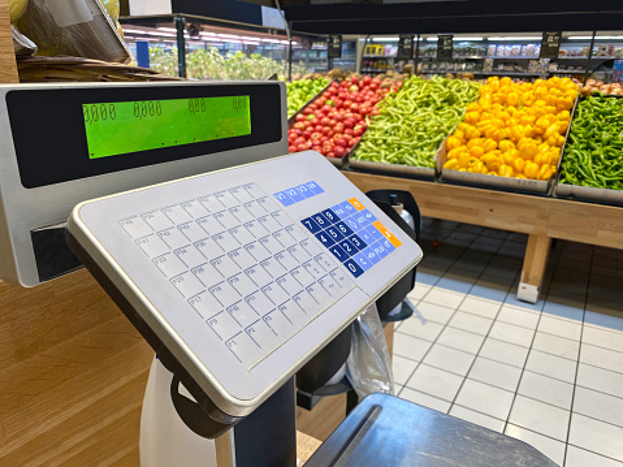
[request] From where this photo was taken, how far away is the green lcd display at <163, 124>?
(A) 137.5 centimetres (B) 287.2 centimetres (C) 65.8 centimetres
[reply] C
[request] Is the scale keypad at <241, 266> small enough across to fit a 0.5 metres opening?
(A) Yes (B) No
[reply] A
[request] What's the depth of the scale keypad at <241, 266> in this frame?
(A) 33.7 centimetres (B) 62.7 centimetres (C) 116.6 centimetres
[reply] B
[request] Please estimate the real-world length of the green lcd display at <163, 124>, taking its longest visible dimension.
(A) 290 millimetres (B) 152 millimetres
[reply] B
